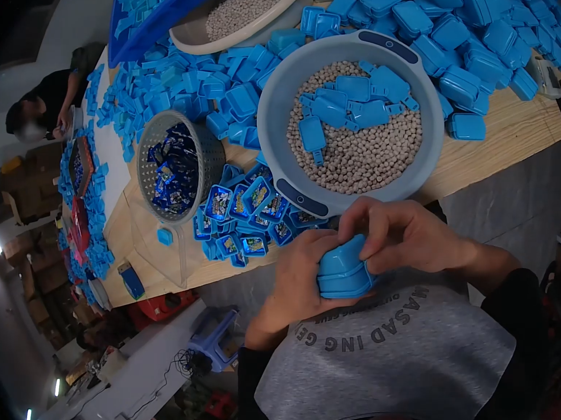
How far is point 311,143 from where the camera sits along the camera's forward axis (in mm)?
349

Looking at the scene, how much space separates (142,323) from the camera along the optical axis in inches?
68.73

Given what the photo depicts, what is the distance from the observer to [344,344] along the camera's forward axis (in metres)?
0.19

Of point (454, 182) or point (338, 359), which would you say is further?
point (454, 182)

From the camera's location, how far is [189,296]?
6.009ft

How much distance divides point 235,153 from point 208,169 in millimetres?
82

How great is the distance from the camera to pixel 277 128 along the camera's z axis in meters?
0.34

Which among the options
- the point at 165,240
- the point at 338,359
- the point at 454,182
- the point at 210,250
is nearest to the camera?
the point at 338,359

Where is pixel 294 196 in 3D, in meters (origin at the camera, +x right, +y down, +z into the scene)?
(0.020, -0.020, 0.323)

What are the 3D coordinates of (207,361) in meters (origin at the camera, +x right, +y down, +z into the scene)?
(-0.594, 1.151, 1.360)

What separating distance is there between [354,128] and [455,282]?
30.4 cm

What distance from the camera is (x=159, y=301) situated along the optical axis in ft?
5.14

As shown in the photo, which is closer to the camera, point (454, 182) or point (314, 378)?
point (314, 378)

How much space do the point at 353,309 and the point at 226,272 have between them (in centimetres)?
41.5

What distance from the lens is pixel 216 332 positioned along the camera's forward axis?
1.43 m

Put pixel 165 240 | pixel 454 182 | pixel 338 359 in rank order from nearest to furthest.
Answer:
pixel 338 359
pixel 454 182
pixel 165 240

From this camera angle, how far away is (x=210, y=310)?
6.359 ft

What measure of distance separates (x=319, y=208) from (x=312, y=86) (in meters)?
0.20

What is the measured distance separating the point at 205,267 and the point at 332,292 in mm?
471

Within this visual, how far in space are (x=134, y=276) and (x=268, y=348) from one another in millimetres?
911

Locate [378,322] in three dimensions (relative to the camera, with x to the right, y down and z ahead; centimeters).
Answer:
(9.0, 10.6, 17.6)

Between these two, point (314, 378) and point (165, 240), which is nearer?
point (314, 378)

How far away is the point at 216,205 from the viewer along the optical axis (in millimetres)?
381
